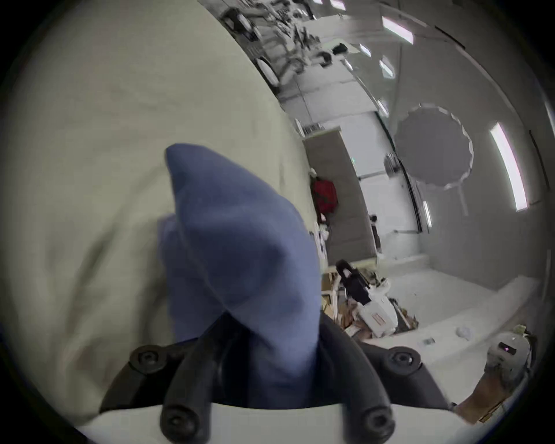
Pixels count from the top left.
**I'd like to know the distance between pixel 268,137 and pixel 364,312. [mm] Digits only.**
682

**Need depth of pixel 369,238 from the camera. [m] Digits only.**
1.022

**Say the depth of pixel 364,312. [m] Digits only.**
0.331

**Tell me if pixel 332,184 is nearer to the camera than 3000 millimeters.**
yes

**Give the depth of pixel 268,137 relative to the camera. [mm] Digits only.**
612

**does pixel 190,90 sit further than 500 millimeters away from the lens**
no

